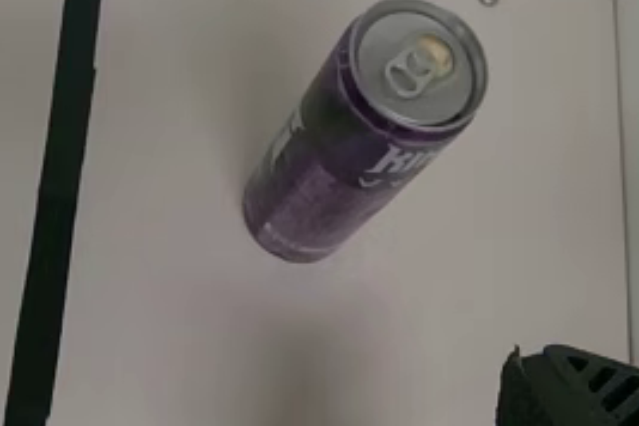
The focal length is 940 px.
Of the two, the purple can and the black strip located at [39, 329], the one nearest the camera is the purple can.
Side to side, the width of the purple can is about 5.2 cm.
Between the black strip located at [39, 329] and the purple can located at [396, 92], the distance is 19.8 cm.
